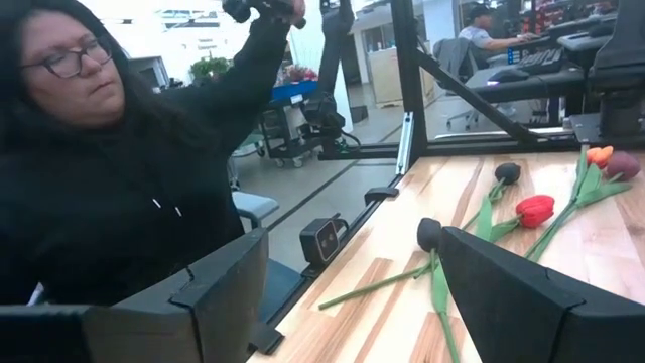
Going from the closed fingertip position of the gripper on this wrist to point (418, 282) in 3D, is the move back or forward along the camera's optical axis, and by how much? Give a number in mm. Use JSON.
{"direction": "forward", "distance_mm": 254}

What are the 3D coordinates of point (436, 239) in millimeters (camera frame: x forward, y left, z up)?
(393, -136, -68)

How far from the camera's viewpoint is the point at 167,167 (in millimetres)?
578

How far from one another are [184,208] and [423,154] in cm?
52.7

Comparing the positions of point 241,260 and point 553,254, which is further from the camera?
point 553,254

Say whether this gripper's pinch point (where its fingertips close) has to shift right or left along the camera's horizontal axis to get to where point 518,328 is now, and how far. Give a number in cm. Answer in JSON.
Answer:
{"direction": "right", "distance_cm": 3.2}

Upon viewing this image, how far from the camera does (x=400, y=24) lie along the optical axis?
67.1 centimetres

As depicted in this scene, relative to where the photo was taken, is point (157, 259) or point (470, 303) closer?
point (470, 303)

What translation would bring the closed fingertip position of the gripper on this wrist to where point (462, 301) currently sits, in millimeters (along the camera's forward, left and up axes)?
(-16, -29, -16)

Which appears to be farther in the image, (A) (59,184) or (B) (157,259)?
(B) (157,259)

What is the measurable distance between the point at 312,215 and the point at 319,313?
2.230 meters

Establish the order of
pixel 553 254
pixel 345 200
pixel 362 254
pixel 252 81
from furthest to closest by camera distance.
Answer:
pixel 345 200, pixel 252 81, pixel 362 254, pixel 553 254

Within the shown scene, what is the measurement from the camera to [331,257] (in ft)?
1.428

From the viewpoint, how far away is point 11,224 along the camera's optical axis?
43.1 centimetres

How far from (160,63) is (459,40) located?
384.4 cm

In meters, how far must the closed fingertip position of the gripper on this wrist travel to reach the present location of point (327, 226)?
0.324

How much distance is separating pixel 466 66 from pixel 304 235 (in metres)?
3.667

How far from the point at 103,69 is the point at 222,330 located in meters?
0.571

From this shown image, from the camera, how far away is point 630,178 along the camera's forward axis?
46.7 centimetres

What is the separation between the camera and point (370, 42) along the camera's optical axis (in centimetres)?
522.5

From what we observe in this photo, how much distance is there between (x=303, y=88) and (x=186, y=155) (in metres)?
3.219

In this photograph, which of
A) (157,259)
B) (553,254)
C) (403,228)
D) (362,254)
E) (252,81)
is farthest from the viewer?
(252,81)

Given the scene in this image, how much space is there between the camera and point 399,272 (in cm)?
38.7

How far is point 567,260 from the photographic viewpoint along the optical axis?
0.346 m

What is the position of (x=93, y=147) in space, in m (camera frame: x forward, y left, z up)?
(0.505, 0.358, 0.055)

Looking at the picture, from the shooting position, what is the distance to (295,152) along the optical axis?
12.676 feet

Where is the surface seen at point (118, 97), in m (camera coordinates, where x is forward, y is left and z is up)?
(0.522, 0.329, 0.137)
